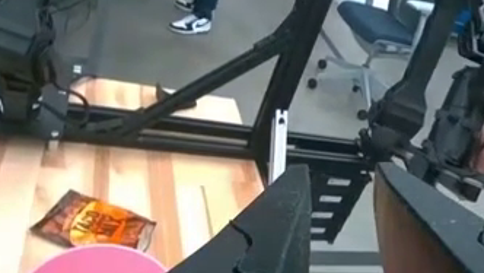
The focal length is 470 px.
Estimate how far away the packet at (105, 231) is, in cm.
56.8
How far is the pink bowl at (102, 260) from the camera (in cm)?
42.4
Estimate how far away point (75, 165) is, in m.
0.646
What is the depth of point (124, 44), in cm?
275.7
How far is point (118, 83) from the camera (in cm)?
85.0
